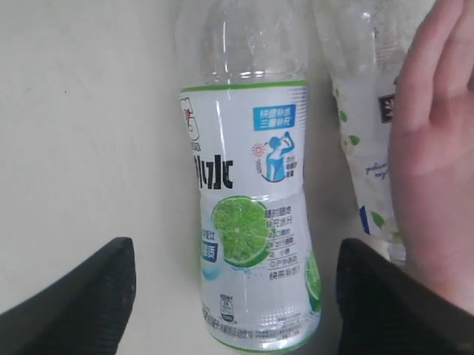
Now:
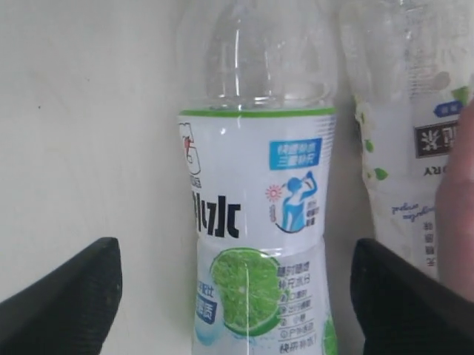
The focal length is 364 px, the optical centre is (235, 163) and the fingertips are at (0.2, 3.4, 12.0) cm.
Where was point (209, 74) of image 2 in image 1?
[202, 56]
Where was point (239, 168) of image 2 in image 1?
[230, 131]
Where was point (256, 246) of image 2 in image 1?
[247, 194]
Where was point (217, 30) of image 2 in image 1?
[208, 21]
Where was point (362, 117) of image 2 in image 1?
[337, 93]
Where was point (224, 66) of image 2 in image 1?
[215, 49]
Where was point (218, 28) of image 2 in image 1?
[208, 19]
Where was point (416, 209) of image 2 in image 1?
[385, 167]
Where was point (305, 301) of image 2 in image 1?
[289, 238]
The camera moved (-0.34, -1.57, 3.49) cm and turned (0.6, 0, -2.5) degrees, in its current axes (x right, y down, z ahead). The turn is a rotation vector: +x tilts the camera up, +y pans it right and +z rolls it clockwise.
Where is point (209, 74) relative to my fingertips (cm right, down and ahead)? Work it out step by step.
In image 1: (202, 56)
Lens distortion: small
Corrected for the turn = (202, 56) rotated by (-0.6, 0, 2.5) degrees = (207, 59)
Disparity in y = 59 − 74 = -15 px
Pixels from centre = 59 − 163 = -104 px
Depth = (focal length × move down − pixels from centre × move ahead) ÷ disparity = (364 × (-1.57) − (-104) × 3.49) ÷ (-15) = (-571.48 − (-362.96)) ÷ (-15) = -208.52 ÷ (-15) = 13.9 cm
Right of the camera = (x − centre x) × depth ÷ focal length = (209 − 235) × 13.9 ÷ 364 = -1.0 cm
Down from the camera = (y − centre y) × depth ÷ focal length = (74 − 163) × 13.9 ÷ 364 = -3.4 cm
Offset = (right, down, depth) − fingertips = (-1.0, -3.4, 13.9) − (0.2, 3.4, 12.0) = (-1.2, -6.8, 1.9) cm
Between the fingers? no
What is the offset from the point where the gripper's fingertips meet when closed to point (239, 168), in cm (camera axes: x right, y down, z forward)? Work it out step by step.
In image 1: (230, 131)
Lens distortion: small
Corrected for the turn = (230, 131) rotated by (-0.6, 0, 2.5) degrees = (231, 135)
Disparity in y = 135 − 168 = -33 px
Pixels from centre = 135 − 163 = -28 px
Depth = (focal length × move down − pixels from centre × move ahead) ÷ disparity = (364 × (-1.57) − (-28) × 3.49) ÷ (-33) = (-571.48 − (-97.72)) ÷ (-33) = -473.76 ÷ (-33) = 14.4 cm
Right of the camera = (x − centre x) × depth ÷ focal length = (239 − 235) × 14.4 ÷ 364 = 0.2 cm
Down from the camera = (y − centre y) × depth ÷ focal length = (168 − 163) × 14.4 ÷ 364 = 0.2 cm
Offset = (right, down, depth) − fingertips = (0.2, 0.2, 14.4) − (0.2, 3.4, 12.0) = (0.0, -3.2, 2.4) cm
Between the fingers? no
